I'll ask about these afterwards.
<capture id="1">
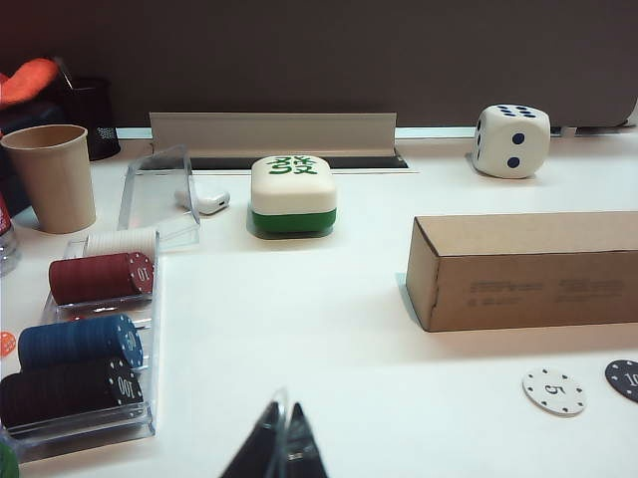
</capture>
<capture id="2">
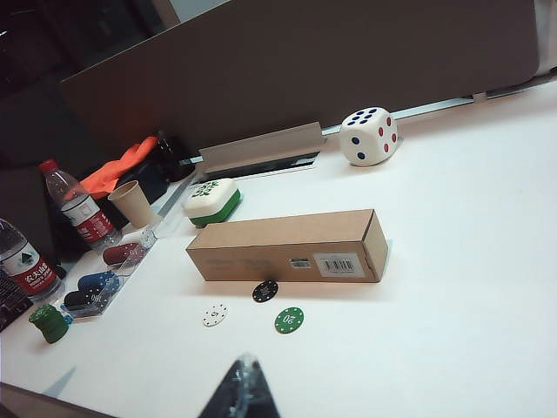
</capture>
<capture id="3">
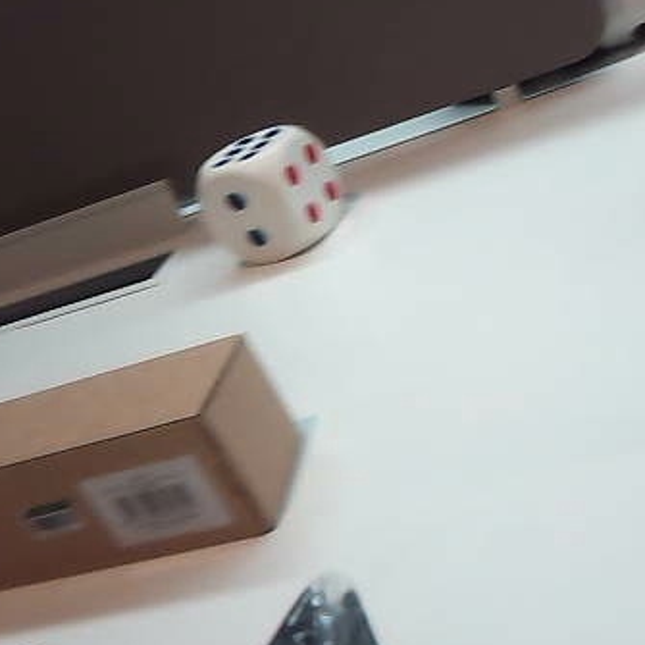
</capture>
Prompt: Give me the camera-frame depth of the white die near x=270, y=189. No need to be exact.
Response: 63 centimeters

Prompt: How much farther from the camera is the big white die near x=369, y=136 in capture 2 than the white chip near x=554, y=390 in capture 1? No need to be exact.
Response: 40 centimeters

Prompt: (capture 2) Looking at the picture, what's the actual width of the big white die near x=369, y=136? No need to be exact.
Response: 11 centimeters

